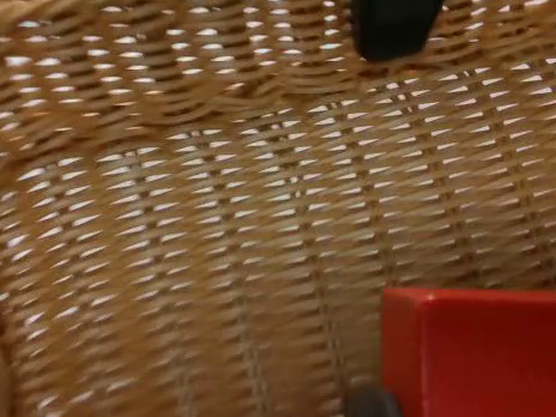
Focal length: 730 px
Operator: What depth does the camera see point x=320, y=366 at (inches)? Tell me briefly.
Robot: The estimated depth of point x=320, y=366 from the camera is 10 inches.
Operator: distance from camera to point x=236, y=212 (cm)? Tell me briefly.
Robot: From the lens, point x=236, y=212 is about 27 centimetres away.
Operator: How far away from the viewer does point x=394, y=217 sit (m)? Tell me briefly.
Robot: Measured from the camera, point x=394, y=217 is 0.27 metres away.
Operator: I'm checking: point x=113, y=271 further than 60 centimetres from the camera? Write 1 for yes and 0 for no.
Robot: 0
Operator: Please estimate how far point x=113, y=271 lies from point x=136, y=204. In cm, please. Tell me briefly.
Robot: The direct distance between point x=113, y=271 and point x=136, y=204 works out to 3 centimetres.
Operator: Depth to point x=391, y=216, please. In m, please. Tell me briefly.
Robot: The estimated depth of point x=391, y=216 from the camera is 0.27 metres.
